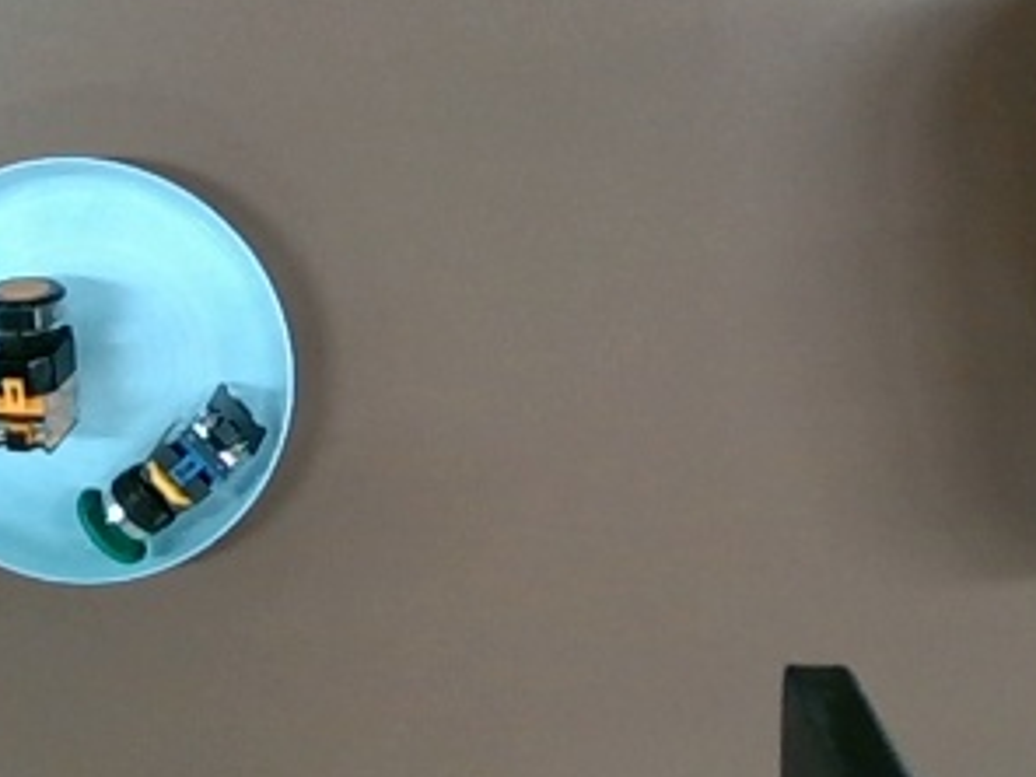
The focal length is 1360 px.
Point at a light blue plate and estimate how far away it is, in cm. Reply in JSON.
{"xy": [173, 306], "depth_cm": 58.5}
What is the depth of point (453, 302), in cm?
58.3
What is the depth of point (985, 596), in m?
0.590
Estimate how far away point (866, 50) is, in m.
0.565
